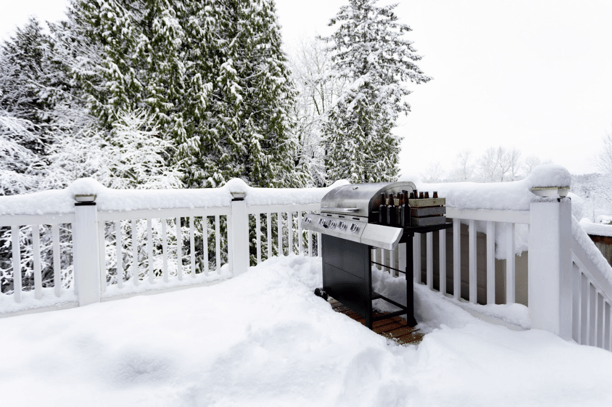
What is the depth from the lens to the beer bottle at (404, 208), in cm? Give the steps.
Edges: (405, 190), (405, 226)
Real size across the line of sight: about 26.2 cm
Apparent size = 226 - 190 = 36 px
Focal length: about 310 px
Distance = focal length * real size / apparent size = 310 * 26.2 / 36 = 225.6 cm
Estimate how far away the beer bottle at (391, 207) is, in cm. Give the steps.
Edges: (390, 193), (391, 225)
Real size across the line of sight: about 23.4 cm
Apparent size = sqrt((391 - 390)^2 + (225 - 193)^2) = 32 px
Distance = focal length * real size / apparent size = 310 * 23.4 / 32 = 226.7 cm
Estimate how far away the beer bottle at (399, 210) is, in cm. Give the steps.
Edges: (399, 192), (399, 225)
Real size across the line of sight: about 23.8 cm
Apparent size = 225 - 192 = 33 px
Distance = focal length * real size / apparent size = 310 * 23.8 / 33 = 223.6 cm
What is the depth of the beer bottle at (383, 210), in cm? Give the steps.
Edges: (382, 192), (382, 224)
Real size across the line of sight: about 23.9 cm
Apparent size = 224 - 192 = 32 px
Distance = focal length * real size / apparent size = 310 * 23.9 / 32 = 231.5 cm
